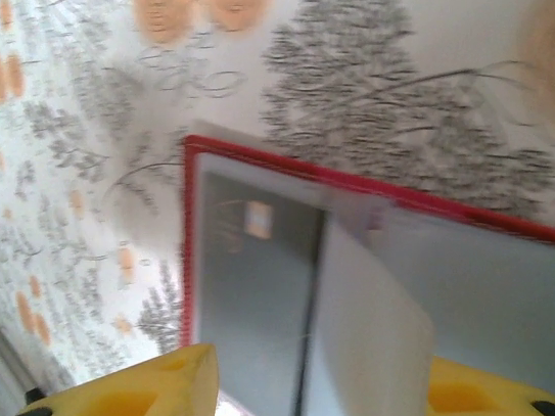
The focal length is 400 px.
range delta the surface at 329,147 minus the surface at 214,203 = -29 mm
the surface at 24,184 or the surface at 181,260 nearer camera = the surface at 181,260
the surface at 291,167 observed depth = 123 mm
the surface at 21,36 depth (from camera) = 248 mm
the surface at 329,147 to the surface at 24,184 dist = 273 mm
